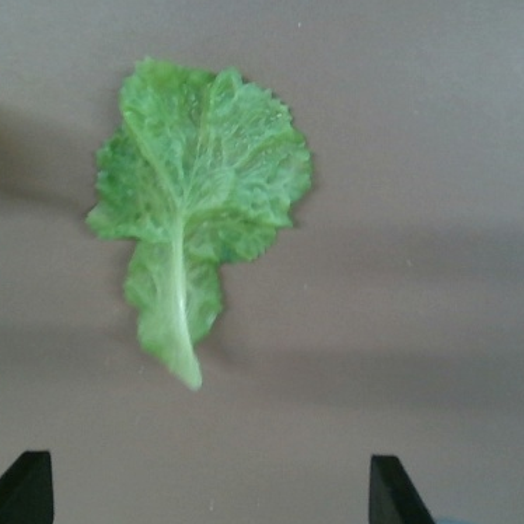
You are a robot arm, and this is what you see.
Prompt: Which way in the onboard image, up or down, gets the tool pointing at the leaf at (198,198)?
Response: Up.

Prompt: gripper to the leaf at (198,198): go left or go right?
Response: Left.

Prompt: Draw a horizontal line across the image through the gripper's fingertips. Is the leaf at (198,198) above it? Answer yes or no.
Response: Yes.

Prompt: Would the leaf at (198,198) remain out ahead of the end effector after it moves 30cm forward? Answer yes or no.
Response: No.

